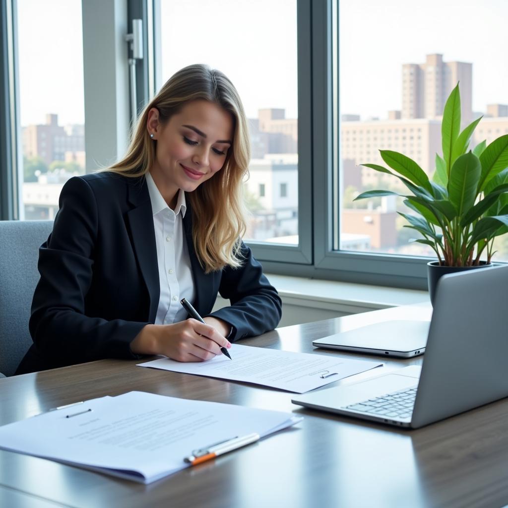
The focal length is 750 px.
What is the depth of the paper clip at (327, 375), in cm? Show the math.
Opposite edges: (320, 378), (337, 372)
True size parallel to the image plane ≈ 3.1 cm
Size in the image = √((337 − 320)² + (378 − 372)²) = 18 px
Depth = focal length × true size ÷ size in the image = 750 × 3.1 ÷ 18 = 129.2 cm
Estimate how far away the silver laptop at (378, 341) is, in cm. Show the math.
Opposite edges: (312, 342), (426, 342)
True size parallel to the image plane ≈ 23.6 cm
Size in the image = 426 − 312 = 114 px
Depth = focal length × true size ÷ size in the image = 750 × 23.6 ÷ 114 = 155.3 cm
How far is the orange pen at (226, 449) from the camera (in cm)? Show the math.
Opposite edges: (184, 462), (259, 436)
True size parallel to the image plane ≈ 9.4 cm
Size in the image = √((259 − 184)² + (462 − 436)²) = 79 px
Depth = focal length × true size ÷ size in the image = 750 × 9.4 ÷ 79 = 89.2 cm
